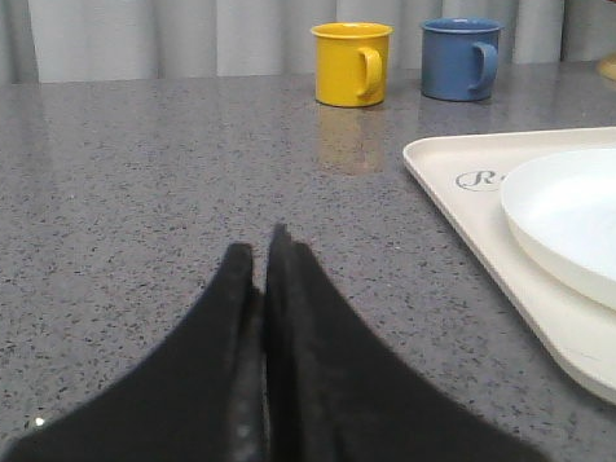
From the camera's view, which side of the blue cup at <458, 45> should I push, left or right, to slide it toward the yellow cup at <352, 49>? right
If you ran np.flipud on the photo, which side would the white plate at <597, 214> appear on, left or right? right
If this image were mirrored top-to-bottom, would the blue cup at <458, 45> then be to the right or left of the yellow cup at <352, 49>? right
